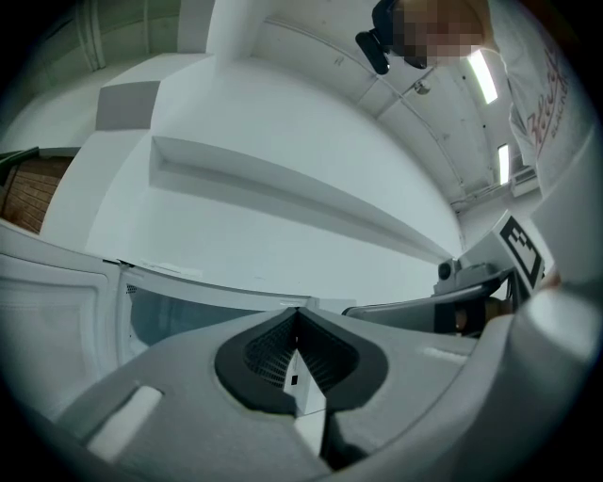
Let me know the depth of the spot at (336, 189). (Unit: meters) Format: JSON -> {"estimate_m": 0.66}
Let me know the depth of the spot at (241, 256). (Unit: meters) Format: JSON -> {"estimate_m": 0.55}
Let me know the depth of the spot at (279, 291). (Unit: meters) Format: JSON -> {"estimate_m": 0.58}
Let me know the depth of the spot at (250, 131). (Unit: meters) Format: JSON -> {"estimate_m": 0.53}
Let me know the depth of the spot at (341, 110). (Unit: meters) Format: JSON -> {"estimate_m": 1.02}
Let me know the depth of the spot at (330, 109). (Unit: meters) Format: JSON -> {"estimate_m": 0.93}
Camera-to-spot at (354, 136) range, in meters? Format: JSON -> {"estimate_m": 0.93}
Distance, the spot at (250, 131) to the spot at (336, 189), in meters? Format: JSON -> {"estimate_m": 0.49}
